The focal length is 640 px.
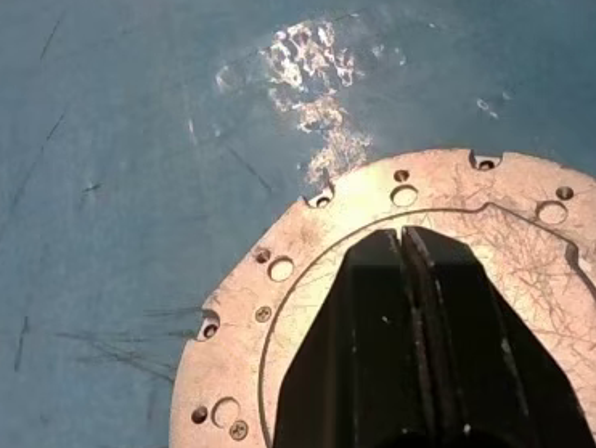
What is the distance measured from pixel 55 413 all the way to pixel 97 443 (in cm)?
1.6

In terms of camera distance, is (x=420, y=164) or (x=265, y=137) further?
(x=265, y=137)

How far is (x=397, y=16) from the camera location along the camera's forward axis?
0.693 ft

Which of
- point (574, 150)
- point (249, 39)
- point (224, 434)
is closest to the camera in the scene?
point (224, 434)

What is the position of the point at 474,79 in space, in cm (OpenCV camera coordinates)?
(5.3, -4.3, 18.5)

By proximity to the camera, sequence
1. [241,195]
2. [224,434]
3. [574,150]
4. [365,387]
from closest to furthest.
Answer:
[365,387]
[224,434]
[574,150]
[241,195]

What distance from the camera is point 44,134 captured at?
23.3 cm

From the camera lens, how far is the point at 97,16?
0.267m

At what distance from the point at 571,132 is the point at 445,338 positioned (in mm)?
116

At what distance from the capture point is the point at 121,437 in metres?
0.157

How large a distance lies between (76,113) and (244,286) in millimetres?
125

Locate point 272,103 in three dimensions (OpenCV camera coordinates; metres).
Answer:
(-0.008, -0.039, 0.206)

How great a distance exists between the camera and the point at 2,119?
0.246m

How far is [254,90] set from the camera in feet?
0.695

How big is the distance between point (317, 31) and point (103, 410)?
13.8cm

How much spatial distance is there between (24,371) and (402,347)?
0.139m

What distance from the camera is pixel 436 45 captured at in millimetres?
198

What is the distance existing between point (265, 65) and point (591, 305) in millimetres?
140

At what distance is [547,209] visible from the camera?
0.431 ft

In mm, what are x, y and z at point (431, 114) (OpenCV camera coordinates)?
(39, -32, 183)

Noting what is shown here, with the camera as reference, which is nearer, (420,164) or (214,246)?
(420,164)

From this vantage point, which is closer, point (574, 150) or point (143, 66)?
point (574, 150)

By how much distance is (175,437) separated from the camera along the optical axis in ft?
0.431
